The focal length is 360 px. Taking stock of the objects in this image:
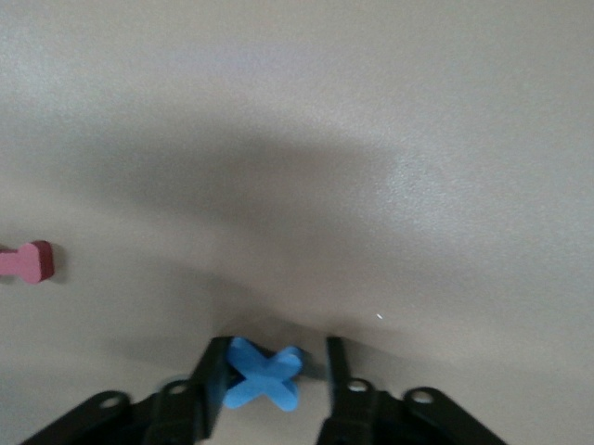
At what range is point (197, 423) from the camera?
107mm

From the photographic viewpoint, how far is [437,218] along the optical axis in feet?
0.466

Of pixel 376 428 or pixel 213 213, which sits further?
pixel 213 213

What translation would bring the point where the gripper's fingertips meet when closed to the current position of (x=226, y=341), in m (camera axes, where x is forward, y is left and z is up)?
(-0.012, 0.020, 0.010)

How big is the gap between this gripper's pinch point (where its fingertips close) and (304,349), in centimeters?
1.8

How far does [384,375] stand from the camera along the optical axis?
153 mm

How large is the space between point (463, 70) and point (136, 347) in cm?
17.3

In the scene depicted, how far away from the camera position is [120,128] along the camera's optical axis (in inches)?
5.53

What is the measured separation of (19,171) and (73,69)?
0.047 m

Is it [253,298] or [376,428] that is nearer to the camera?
[376,428]

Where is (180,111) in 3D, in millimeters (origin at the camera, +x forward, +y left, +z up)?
(139, 46, 44)

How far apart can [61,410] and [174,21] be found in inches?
6.79

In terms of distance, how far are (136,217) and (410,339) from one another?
124 mm

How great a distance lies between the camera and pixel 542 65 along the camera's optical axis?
0.434 feet

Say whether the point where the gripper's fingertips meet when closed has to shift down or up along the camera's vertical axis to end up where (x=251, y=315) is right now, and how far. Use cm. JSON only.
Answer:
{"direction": "up", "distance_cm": 2.1}

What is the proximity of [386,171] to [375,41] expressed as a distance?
0.048 metres

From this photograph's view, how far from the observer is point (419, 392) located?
109 millimetres

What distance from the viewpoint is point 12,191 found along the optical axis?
0.145 meters

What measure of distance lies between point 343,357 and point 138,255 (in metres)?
0.093

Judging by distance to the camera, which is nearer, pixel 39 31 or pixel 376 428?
pixel 376 428

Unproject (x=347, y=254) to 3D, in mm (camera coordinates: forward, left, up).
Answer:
(146, -20, -12)

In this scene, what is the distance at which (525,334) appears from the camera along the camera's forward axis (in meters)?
0.148

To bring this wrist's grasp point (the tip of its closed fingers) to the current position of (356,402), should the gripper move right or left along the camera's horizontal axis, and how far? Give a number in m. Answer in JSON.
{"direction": "right", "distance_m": 0.028}

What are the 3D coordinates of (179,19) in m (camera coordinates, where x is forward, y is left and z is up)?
(0.134, 0.045, 0.077)

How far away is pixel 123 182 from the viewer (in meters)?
0.144
